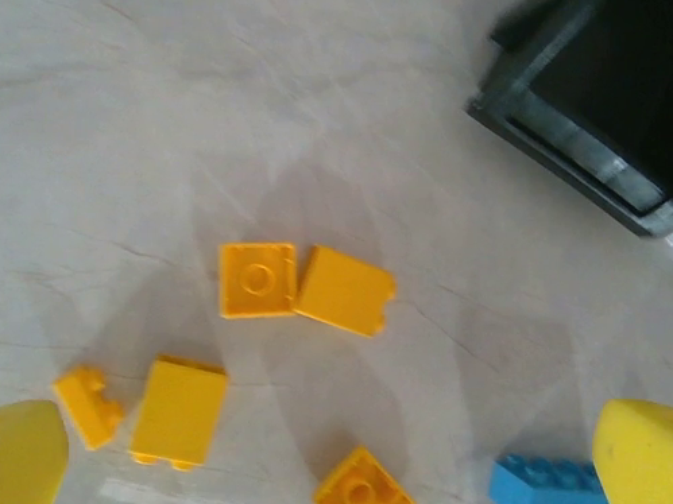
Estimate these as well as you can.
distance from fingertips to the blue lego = 20.8 cm
